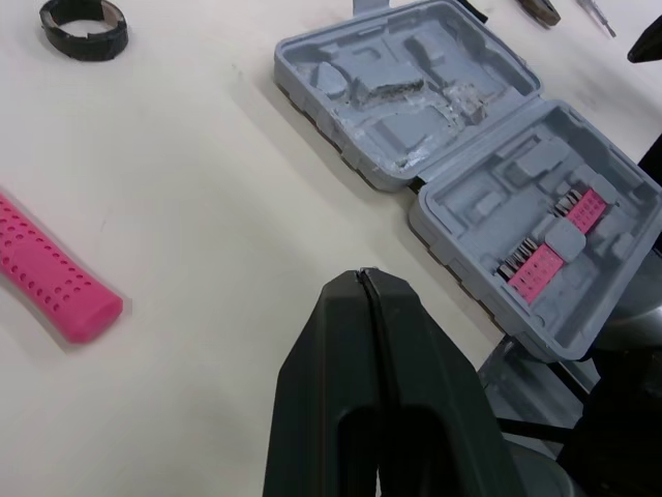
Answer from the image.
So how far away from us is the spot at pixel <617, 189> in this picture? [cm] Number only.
30.2
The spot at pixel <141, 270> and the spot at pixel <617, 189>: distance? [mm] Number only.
327
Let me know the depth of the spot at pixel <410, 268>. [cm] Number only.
21.8
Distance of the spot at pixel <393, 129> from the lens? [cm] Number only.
25.8
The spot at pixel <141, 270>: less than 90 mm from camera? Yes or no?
No
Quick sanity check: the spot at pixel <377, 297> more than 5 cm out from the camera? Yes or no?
Yes
